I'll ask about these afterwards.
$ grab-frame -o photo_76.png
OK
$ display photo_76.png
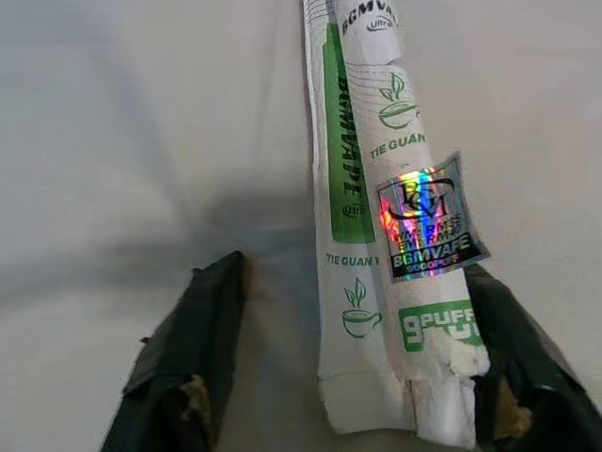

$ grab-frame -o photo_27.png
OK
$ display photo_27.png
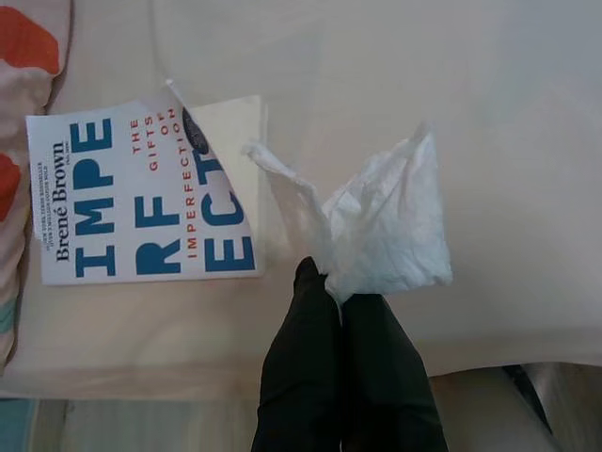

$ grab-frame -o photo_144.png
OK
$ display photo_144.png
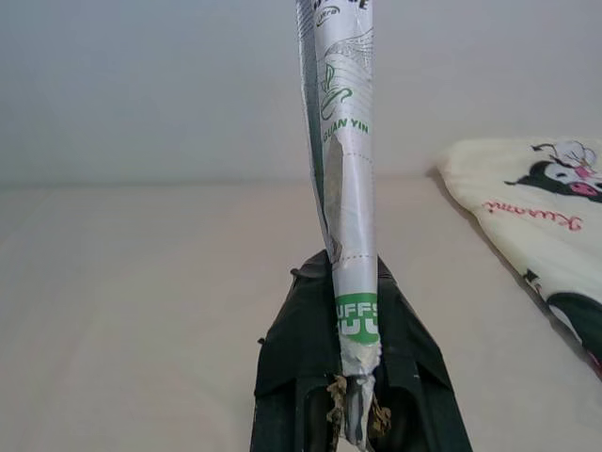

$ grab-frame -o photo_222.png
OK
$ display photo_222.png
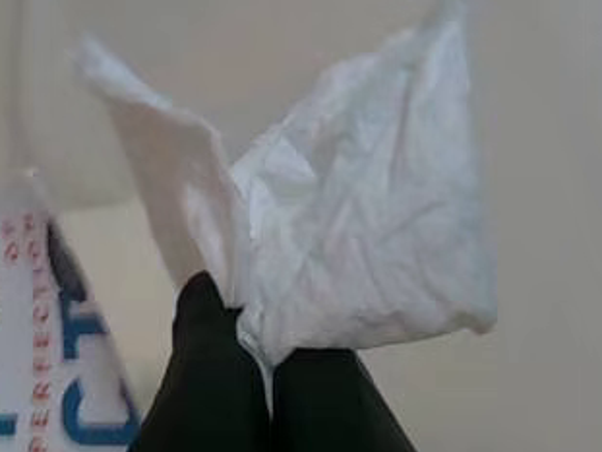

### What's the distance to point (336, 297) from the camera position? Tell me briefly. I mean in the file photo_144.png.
Somewhere near 7.1 centimetres.

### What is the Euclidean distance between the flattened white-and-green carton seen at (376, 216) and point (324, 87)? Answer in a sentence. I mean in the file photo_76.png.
It comes to 4.0 centimetres.

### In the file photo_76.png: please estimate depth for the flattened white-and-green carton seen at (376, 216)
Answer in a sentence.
I'd estimate 8.3 centimetres.

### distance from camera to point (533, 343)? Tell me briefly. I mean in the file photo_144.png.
46.6 centimetres from the camera.

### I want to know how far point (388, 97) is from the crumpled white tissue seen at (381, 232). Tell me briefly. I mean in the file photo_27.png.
Looks like 21.9 centimetres.

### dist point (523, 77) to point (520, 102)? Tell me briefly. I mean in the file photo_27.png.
Just about 1.9 centimetres.

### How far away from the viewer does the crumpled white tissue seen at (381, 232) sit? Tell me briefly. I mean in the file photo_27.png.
Estimated at 7.7 centimetres.

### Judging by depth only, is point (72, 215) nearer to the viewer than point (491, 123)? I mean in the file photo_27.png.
no

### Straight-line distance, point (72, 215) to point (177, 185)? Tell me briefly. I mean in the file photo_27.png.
Around 9.8 centimetres, point to point.

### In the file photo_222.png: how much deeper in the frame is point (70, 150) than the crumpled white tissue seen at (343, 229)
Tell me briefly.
Looks like 28.5 centimetres.

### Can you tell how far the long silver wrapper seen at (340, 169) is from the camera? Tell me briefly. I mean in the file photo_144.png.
Maybe 8.2 centimetres.

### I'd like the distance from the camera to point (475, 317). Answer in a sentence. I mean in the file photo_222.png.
Point (475, 317) sits about 8.3 centimetres away.

